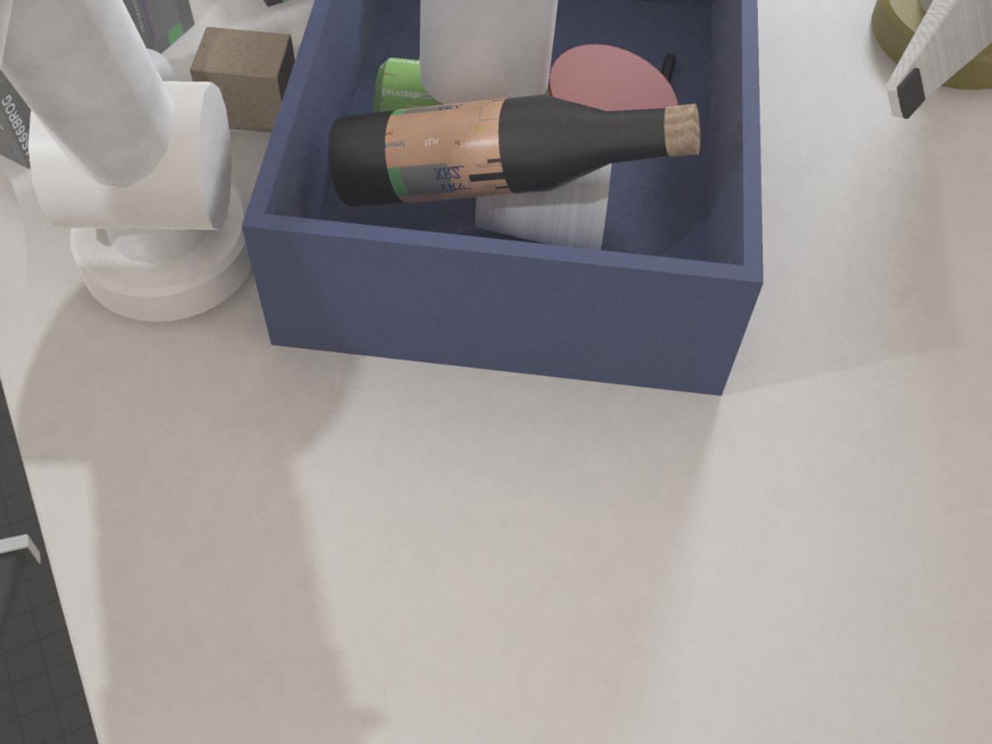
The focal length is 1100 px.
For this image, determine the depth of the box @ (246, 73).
31.4 inches.
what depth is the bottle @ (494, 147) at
26.5 inches.
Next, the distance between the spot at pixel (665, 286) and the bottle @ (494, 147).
5.4 inches.
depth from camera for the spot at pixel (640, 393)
28.4 inches.
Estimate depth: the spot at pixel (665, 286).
25.0 inches.
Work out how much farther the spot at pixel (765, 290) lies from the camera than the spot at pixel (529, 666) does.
6.0 inches.
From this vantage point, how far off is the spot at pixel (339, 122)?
28.2 inches.
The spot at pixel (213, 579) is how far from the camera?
25.3 inches.
